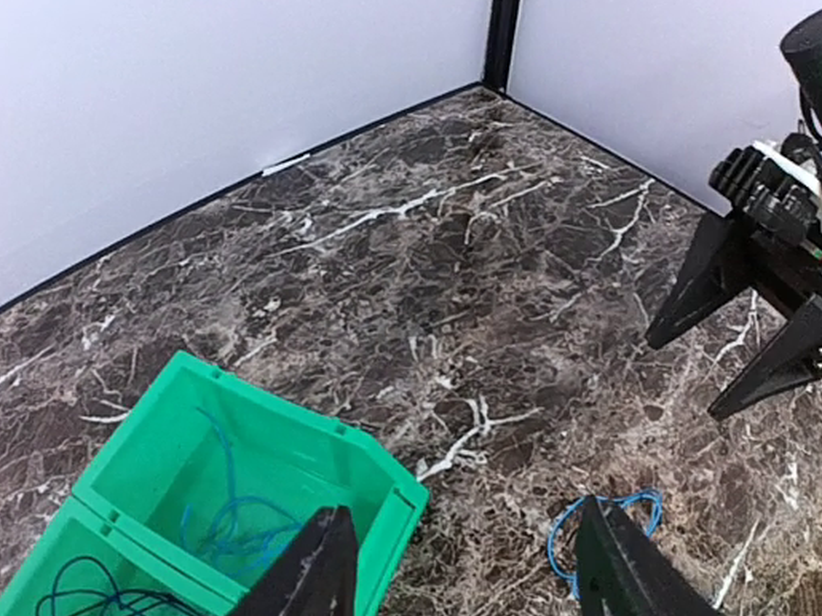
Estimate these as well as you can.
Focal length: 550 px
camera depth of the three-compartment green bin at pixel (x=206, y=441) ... 352 millimeters
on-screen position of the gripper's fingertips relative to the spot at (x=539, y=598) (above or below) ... above
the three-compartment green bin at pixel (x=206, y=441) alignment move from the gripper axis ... 184 millimeters to the left, 190 millimeters down
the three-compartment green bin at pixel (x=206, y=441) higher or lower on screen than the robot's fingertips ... higher
